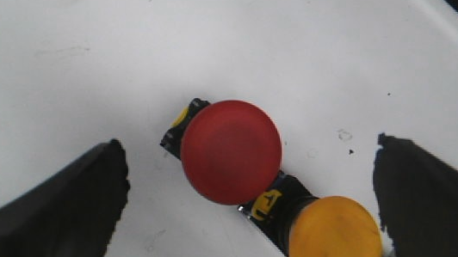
1. Determine the physical width of the red button @ (231,146). Reply in plain English.
The red button @ (231,146): about 0.038 m.
